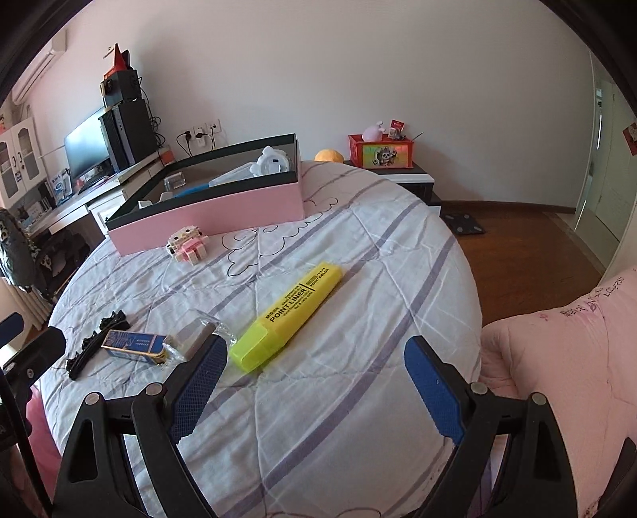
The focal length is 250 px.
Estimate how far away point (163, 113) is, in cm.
104.6
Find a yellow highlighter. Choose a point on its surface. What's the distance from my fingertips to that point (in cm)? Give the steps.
Where the fingertips would meet: at (315, 340), depth ≈ 12.9 cm
Yellow highlighter: at (273, 330), depth ≈ 15.1 cm
Ahead = object depth - fingertip depth = 15.1 - 12.9 = 2.2 cm
Right of the fingertips ≈ -2.7 cm
Down from the fingertips ≈ -0.1 cm
Distance = √(ahead² + right² + down²) = √(2.2² + (-2.7)² + (-0.1)²) = 3.5 cm
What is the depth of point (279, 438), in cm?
10.9
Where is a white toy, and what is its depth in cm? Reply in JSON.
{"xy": [186, 245], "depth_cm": 23.5}
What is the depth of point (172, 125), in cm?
111.1
